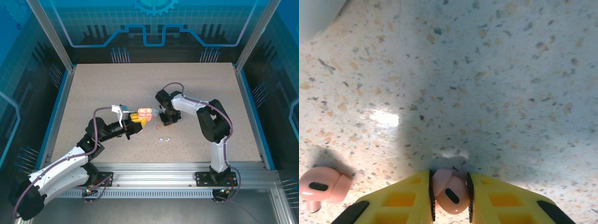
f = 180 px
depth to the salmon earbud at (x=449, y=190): 79 mm
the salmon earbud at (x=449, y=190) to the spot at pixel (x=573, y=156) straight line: 62 mm
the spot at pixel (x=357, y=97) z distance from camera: 76 mm
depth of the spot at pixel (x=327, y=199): 85 mm
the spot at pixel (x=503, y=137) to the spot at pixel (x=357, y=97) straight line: 66 mm
